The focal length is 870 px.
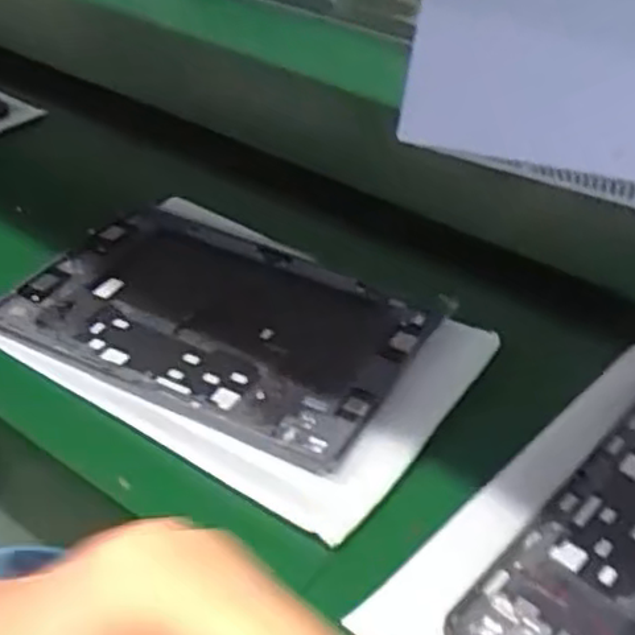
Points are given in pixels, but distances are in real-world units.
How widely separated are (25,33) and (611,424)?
89.0 cm

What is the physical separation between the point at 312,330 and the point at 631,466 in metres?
0.202

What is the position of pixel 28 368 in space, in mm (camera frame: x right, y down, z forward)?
(-173, 31, 510)

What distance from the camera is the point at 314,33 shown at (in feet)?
3.151

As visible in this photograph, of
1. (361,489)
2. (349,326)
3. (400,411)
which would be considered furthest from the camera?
(349,326)

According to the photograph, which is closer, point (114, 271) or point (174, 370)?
point (174, 370)

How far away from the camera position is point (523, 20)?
1.609 ft

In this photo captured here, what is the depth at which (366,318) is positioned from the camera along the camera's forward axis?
1.837 ft

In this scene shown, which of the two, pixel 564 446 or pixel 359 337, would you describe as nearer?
pixel 564 446

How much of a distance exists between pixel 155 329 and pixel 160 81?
59.3cm

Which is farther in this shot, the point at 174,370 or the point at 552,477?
the point at 174,370

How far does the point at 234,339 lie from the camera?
1.778 ft

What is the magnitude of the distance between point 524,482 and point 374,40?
0.611 m

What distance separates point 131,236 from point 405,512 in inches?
11.63

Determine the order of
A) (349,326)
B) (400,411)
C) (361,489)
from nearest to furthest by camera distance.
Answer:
(361,489), (400,411), (349,326)

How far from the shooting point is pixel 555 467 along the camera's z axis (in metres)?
0.466

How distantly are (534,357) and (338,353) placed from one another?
12.1 centimetres

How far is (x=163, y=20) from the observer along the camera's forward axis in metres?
0.989

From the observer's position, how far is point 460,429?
1.618ft

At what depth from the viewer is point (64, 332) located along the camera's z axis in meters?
0.537

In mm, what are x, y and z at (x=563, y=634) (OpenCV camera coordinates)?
(110, 143, 390)

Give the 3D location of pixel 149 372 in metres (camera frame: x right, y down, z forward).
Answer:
(-0.099, 0.033, 0.509)

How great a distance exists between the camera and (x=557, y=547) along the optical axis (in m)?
0.430
